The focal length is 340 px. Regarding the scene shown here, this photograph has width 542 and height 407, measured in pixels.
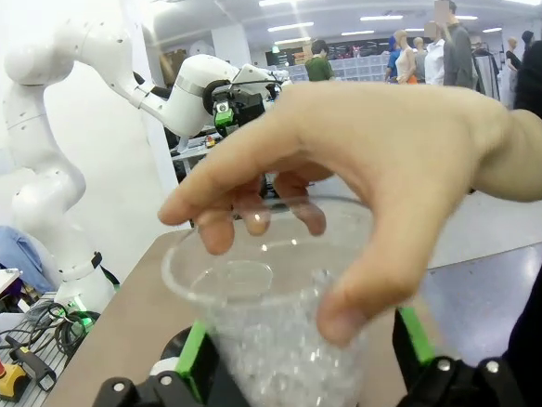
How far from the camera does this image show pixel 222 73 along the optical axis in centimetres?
64.2

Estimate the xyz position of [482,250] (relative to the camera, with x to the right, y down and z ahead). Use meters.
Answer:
(1.426, 0.307, 1.967)

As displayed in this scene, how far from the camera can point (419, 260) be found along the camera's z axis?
0.333 ft

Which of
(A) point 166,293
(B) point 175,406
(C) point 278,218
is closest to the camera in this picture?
(B) point 175,406

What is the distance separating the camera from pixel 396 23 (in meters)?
4.963

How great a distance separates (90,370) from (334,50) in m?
5.706

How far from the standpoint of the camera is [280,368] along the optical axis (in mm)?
111

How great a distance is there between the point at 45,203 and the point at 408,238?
760 mm

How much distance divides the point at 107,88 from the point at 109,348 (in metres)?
1.550

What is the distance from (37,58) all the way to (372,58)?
18.477 ft

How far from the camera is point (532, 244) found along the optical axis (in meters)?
1.829

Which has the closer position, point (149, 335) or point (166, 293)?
point (149, 335)

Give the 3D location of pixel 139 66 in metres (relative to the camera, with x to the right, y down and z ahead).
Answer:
(-0.693, -0.728, 1.604)

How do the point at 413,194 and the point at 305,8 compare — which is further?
the point at 305,8

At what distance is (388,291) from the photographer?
0.101 m

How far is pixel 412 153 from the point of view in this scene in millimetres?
113

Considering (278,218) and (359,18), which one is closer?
(278,218)

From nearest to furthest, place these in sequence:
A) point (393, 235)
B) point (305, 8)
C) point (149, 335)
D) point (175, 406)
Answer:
1. point (175, 406)
2. point (393, 235)
3. point (149, 335)
4. point (305, 8)

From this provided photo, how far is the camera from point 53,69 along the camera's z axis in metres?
0.594

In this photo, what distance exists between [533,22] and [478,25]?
4.559 feet

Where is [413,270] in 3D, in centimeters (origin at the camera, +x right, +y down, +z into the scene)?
(4.6, 2.1, 10.0)

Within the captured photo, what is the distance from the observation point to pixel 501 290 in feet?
5.122

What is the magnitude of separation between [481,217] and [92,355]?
274.6cm
